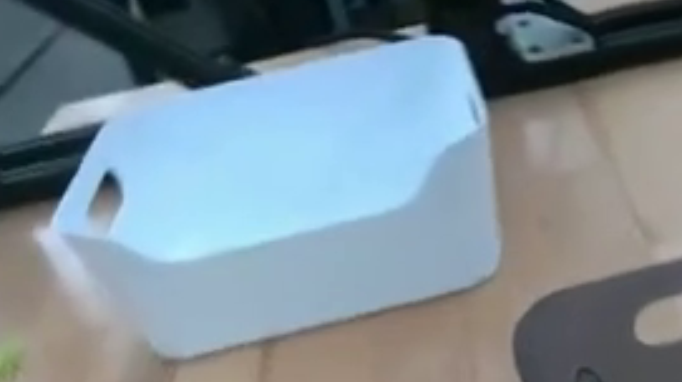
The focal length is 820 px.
Query: For this image, determine the depth of pixel <592, 335>.
Result: 24 centimetres.
Query: For this image, determine the depth of pixel <197, 26>.
Result: 247 centimetres.
Query: For this image, determine the depth of pixel <678, 224>.
Result: 39 centimetres.
Query: For this image, determine the depth of pixel <69, 167>.
Result: 63 centimetres.
Query: For this image, determine the depth of pixel <99, 242>.
Result: 38 centimetres.
Query: For this image, determine the depth of pixel <474, 64>.
Result: 57 centimetres.
Query: Estimate how far from the lens pixel <76, 139> is.
Result: 66 centimetres.
Query: How distant is pixel <99, 242> from pixel <76, 139>?
Result: 30 centimetres.
